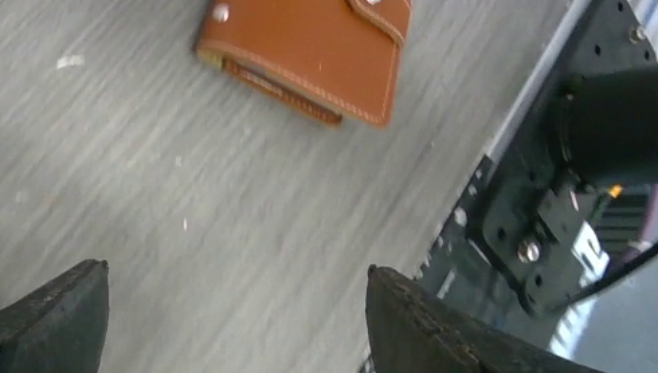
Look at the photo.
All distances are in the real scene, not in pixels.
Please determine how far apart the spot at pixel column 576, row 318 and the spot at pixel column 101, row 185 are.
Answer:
About 29.2 cm
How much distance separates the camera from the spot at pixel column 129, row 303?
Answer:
About 19.8 cm
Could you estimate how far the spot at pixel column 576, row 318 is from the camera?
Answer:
About 36.4 cm
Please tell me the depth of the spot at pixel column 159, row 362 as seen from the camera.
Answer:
About 20.4 cm
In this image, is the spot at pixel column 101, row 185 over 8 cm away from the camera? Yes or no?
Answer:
Yes
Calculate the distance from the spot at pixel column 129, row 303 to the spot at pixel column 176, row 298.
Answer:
About 1.8 cm
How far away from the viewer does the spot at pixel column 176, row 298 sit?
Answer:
About 20.9 cm
